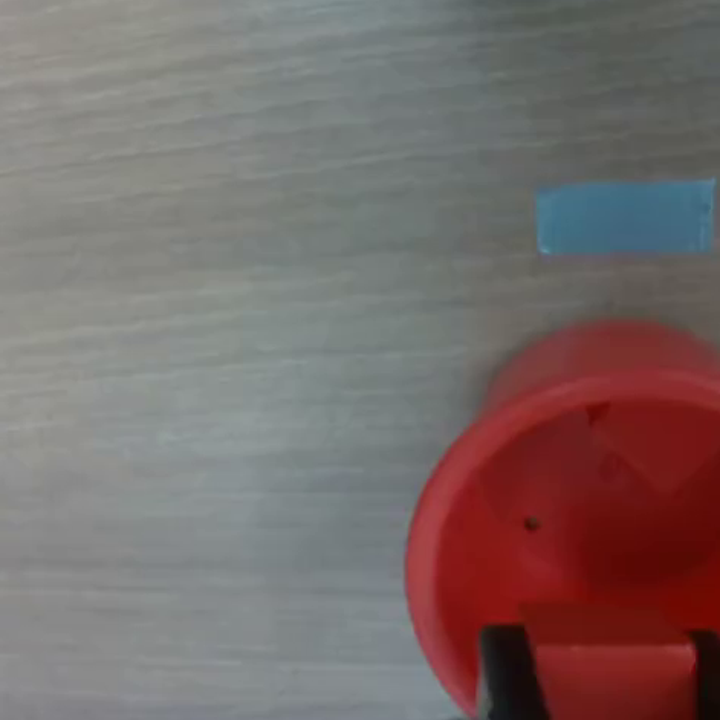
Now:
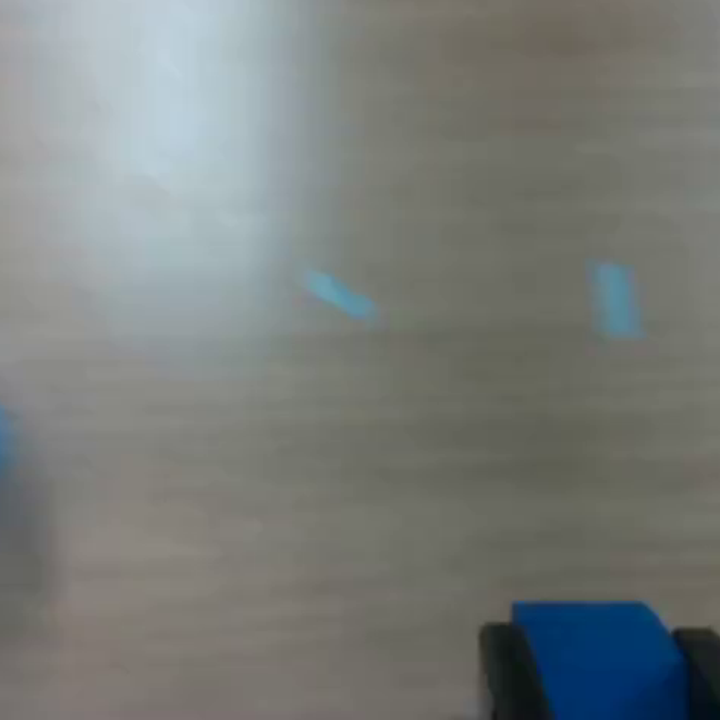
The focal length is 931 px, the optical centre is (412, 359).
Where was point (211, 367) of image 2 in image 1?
out of view
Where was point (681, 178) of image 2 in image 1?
out of view
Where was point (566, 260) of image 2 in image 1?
out of view
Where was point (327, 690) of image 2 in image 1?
out of view
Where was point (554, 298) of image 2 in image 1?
out of view
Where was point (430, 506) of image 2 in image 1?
out of view
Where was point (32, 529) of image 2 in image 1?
out of view
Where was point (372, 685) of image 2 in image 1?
out of view
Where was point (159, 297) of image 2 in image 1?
out of view
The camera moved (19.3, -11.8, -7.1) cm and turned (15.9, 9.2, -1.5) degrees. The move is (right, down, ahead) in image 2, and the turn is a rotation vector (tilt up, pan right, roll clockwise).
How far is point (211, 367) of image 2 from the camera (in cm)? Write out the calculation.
Match in image 1: out of view, so can't triangulate
Depth by eye ~ 31.4 cm
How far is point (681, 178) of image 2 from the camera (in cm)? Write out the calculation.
Match in image 1: out of view, so can't triangulate
Depth by eye ~ 31.2 cm
